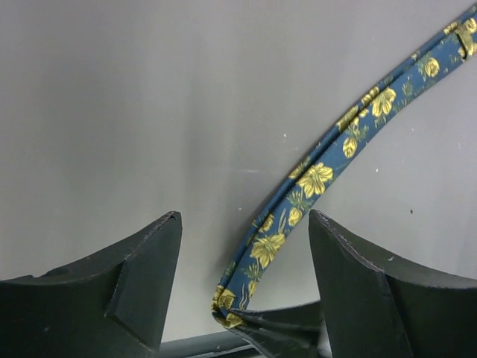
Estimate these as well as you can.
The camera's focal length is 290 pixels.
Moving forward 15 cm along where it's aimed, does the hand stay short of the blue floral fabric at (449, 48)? Yes
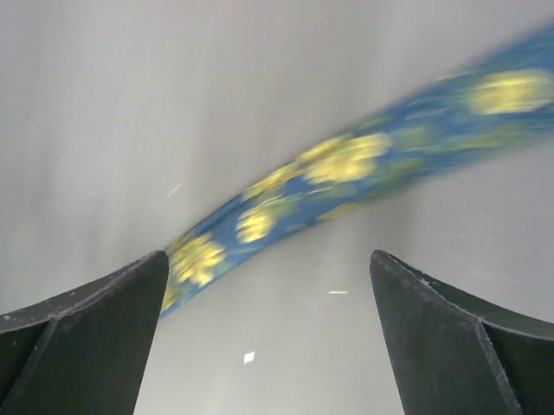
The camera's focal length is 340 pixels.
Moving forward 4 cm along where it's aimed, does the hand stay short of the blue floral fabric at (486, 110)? Yes
